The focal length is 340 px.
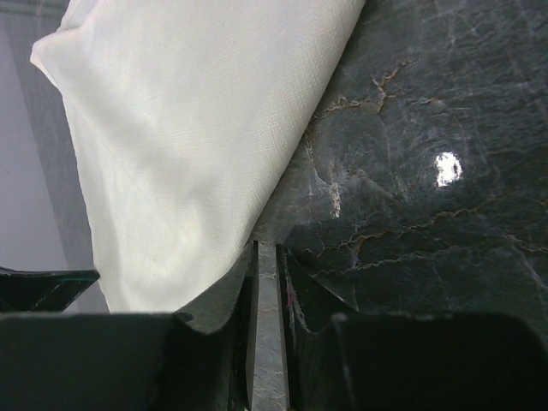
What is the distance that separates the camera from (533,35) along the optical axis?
7.4 centimetres

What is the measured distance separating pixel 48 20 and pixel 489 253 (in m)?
0.439

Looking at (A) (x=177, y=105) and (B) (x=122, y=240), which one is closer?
(A) (x=177, y=105)

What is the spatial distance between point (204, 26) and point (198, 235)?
10.9cm

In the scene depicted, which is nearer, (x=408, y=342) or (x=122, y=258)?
(x=408, y=342)

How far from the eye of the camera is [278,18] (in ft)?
0.387

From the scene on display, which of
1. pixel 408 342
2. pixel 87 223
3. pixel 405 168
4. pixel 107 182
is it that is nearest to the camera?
pixel 408 342

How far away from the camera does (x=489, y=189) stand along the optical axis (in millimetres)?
87

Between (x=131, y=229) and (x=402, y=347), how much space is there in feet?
0.917

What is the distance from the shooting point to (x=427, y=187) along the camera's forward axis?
0.325 ft

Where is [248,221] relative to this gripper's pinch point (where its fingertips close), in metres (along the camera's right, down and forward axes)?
(-0.009, -0.014, 0.012)

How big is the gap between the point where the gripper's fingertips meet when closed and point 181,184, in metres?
0.074

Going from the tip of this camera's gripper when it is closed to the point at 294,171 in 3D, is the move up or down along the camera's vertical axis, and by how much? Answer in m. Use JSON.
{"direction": "up", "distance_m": 0.035}

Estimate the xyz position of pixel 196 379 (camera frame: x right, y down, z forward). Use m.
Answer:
(-0.011, 0.025, 0.048)

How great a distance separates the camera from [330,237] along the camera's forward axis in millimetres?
132

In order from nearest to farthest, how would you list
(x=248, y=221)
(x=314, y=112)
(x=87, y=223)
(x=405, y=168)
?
(x=405, y=168), (x=314, y=112), (x=248, y=221), (x=87, y=223)

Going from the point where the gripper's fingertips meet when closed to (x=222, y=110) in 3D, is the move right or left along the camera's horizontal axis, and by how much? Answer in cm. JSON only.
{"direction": "left", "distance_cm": 2.1}

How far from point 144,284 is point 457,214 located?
26.5 centimetres

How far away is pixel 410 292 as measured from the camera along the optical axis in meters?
0.111

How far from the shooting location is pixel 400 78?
0.098 metres

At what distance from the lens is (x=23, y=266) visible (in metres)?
0.627

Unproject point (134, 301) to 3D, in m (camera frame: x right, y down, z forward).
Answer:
(-0.134, 0.093, 0.324)

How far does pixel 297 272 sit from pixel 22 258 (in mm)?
710

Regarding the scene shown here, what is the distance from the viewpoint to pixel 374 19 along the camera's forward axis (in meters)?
0.099

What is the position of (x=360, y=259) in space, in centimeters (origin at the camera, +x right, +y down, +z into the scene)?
(3.2, 1.9, 12.3)

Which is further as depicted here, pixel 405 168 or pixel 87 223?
pixel 87 223

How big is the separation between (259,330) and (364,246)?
0.303ft
